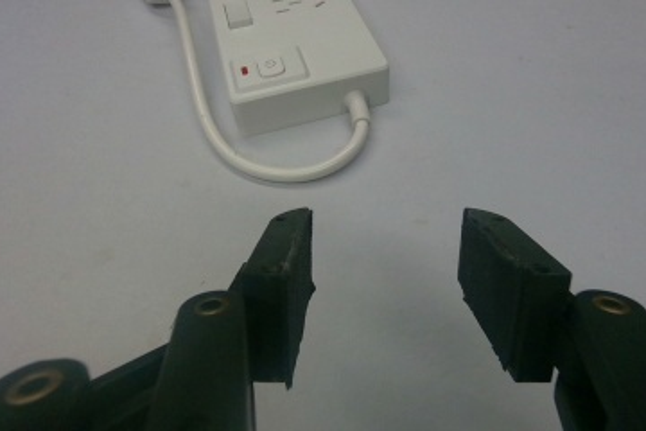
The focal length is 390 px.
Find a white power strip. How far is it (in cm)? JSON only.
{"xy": [300, 51], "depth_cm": 21.3}
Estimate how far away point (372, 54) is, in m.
0.210
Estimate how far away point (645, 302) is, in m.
0.158
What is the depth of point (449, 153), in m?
0.203
